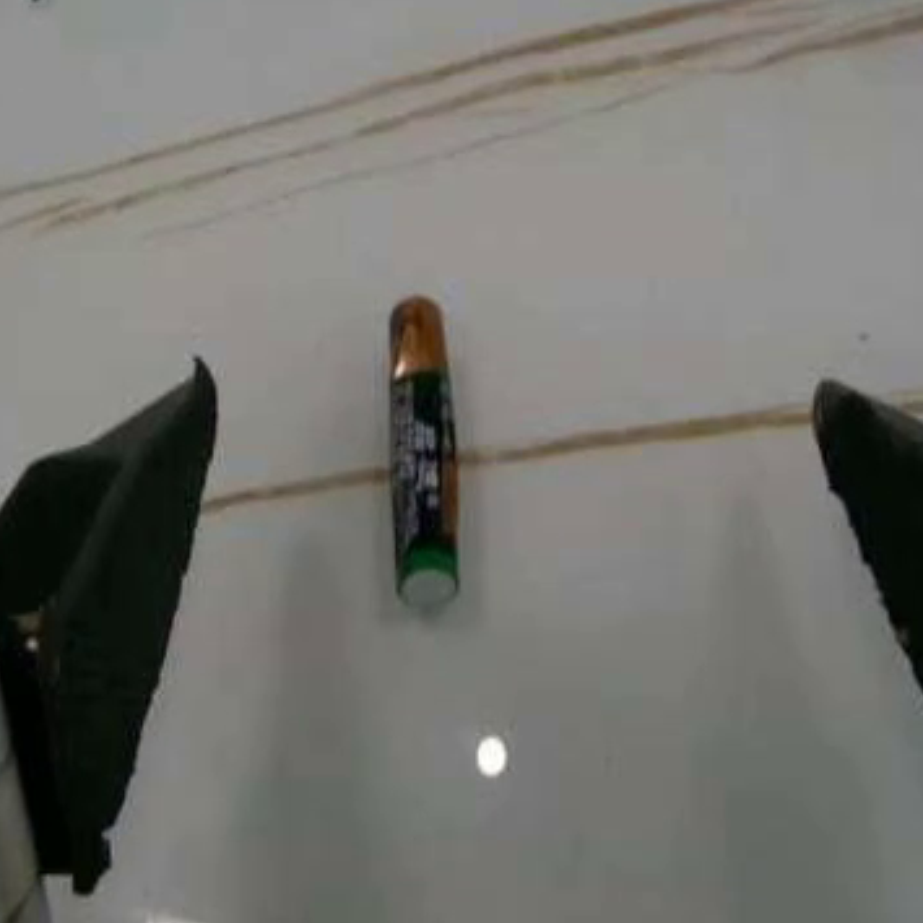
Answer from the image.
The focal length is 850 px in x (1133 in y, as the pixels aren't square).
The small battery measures 11 millimetres across.
